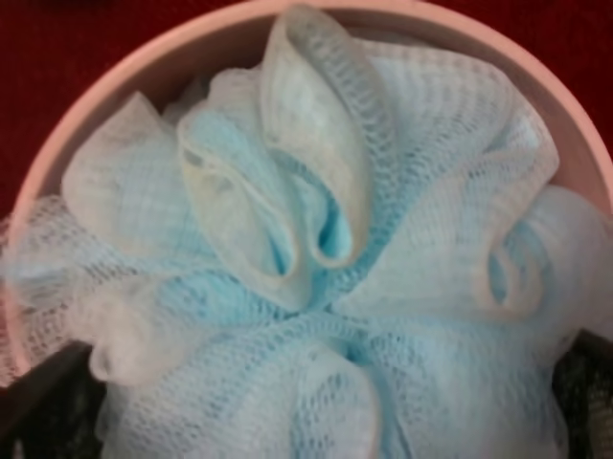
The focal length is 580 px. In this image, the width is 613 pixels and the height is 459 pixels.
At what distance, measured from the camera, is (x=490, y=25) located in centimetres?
19.4

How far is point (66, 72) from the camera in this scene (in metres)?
0.207

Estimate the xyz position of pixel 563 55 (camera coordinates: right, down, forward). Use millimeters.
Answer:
(84, -57, 193)

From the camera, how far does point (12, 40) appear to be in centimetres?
20.5

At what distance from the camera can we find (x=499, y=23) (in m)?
0.193

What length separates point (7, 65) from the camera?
207 millimetres

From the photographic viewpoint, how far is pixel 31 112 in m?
0.212

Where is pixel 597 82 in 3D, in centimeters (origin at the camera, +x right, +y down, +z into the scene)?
(9.5, -4.9, 19.5)

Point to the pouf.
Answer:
(316, 240)

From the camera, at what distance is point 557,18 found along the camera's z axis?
190 mm

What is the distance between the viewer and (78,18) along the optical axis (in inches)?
7.94
